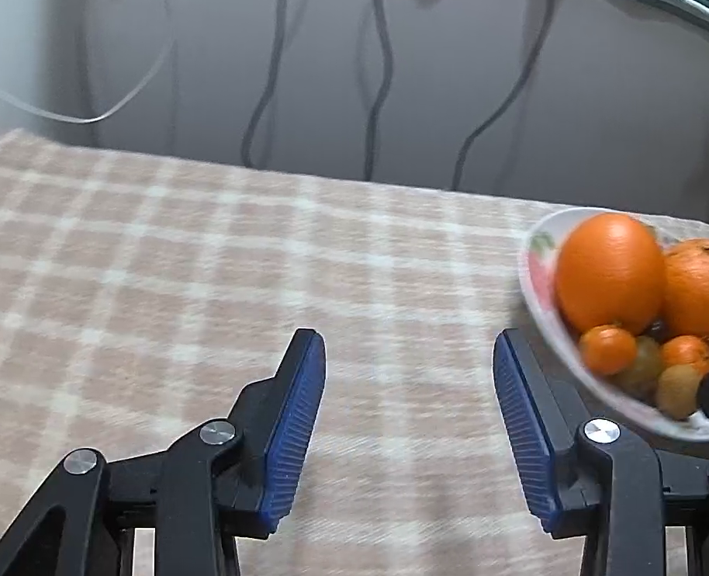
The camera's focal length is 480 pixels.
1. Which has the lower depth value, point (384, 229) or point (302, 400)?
point (302, 400)
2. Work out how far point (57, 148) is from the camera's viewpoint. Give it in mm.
291 mm
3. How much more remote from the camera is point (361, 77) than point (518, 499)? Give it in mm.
265 mm
